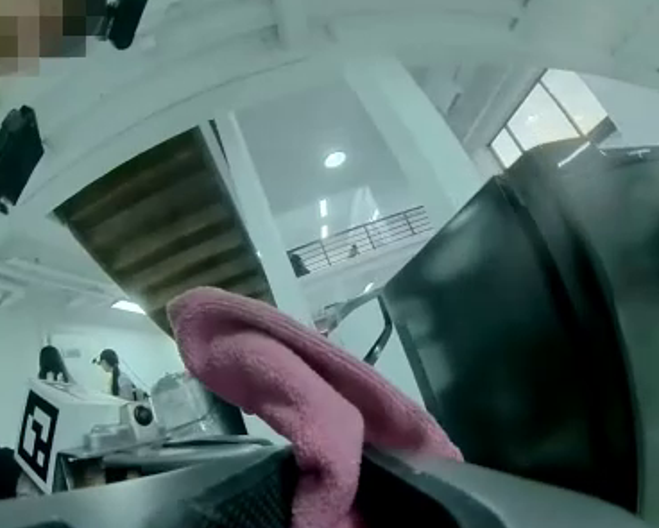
depth difference (the spot at pixel x=416, y=217 farther than the spot at pixel x=212, y=278):
5.41 m
depth difference (the spot at pixel x=423, y=235 farther than the spot at pixel x=119, y=221):
5.83 m
depth difference (the spot at pixel x=326, y=213 farther than the spot at pixel x=335, y=76):
6.09 m
the spot at pixel x=226, y=138 range from camera:
1.56 m
